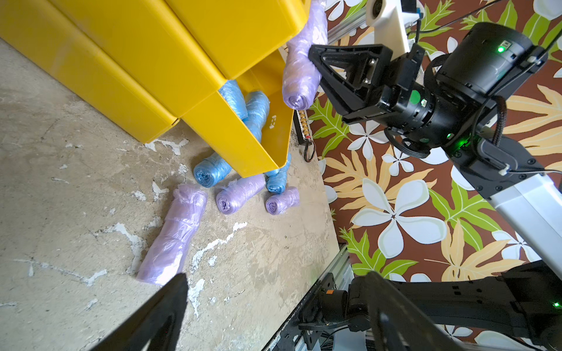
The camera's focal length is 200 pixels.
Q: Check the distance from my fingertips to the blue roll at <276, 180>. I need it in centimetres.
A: 32.0
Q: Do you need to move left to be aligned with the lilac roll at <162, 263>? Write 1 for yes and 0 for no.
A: 1
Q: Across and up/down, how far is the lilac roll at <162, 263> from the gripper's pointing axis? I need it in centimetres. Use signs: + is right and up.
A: [-11.8, -8.0]
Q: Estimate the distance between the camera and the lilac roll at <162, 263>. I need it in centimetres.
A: 20.0
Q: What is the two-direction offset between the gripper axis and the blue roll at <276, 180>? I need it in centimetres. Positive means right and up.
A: [-0.6, -11.3]
